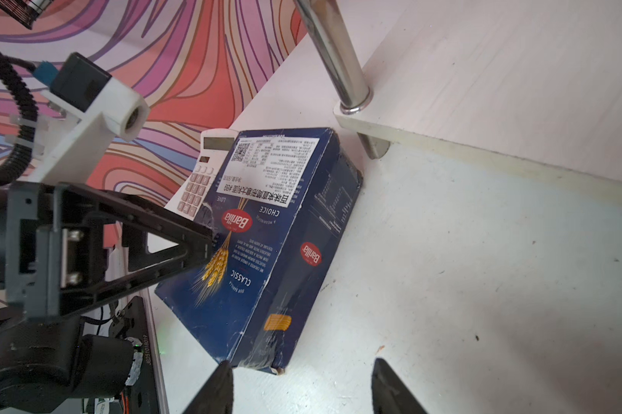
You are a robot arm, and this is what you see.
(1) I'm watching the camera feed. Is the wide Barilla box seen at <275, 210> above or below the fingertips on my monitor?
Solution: above
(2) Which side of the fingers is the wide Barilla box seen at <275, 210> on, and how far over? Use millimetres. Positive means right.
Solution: -23
